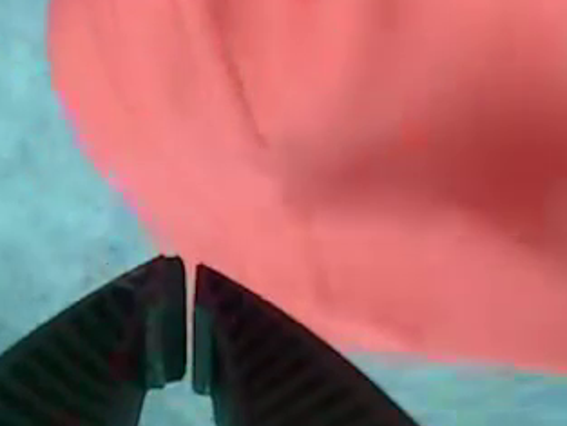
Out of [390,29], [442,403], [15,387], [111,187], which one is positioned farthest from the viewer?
[442,403]

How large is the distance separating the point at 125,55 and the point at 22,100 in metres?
0.03

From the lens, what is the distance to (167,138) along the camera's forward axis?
15.3 centimetres

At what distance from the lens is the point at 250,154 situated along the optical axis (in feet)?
0.50

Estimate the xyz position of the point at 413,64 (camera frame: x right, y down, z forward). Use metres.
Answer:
(0.021, -0.024, 0.133)

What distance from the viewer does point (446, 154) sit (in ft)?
0.48

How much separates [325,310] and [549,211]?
0.176 ft

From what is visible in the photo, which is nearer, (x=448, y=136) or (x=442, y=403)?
(x=448, y=136)

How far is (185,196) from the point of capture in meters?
0.16

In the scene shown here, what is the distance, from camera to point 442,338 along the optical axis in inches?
7.14

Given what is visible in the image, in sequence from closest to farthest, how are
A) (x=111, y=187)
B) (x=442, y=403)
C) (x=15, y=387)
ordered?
(x=15, y=387) < (x=111, y=187) < (x=442, y=403)

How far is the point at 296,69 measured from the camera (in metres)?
0.14

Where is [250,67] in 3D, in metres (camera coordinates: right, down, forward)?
(-0.006, -0.025, 0.139)

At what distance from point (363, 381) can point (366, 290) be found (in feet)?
0.23

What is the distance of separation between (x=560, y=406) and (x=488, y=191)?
6.7cm

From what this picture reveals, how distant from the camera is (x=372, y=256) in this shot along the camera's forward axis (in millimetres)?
167

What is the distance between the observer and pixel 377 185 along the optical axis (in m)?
0.15

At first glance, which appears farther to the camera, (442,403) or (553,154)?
(442,403)

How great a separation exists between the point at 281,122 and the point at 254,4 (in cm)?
2.4

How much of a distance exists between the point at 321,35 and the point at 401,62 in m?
0.01

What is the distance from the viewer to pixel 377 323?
18.1cm

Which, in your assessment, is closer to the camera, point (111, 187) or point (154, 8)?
point (154, 8)

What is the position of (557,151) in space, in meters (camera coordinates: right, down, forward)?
(0.047, -0.011, 0.142)
